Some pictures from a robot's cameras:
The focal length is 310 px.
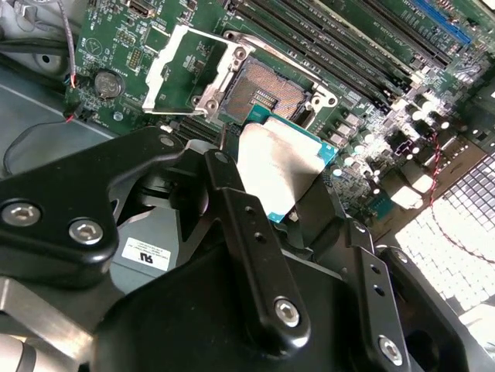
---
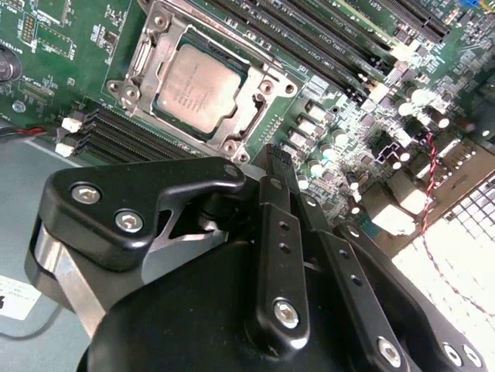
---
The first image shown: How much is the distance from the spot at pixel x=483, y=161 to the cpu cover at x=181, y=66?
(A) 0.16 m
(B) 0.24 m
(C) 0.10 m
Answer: B
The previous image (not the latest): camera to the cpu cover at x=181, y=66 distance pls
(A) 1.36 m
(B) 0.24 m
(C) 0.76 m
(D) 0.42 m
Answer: B
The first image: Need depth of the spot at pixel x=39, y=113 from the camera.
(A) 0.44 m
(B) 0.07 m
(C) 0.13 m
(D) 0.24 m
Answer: D
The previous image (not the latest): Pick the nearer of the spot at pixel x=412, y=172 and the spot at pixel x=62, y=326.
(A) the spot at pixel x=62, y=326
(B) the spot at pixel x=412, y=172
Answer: A
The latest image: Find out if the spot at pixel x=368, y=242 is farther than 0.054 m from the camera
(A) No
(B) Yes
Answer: B
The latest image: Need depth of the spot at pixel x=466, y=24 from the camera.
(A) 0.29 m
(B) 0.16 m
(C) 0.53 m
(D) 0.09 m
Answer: B
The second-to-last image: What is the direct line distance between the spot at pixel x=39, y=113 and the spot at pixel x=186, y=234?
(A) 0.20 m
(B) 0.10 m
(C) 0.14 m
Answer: A
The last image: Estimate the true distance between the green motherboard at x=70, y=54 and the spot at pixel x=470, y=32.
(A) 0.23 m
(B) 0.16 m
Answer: A
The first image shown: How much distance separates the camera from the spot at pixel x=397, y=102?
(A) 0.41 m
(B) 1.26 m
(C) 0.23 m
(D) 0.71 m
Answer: C
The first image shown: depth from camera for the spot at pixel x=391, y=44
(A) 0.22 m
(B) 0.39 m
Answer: A
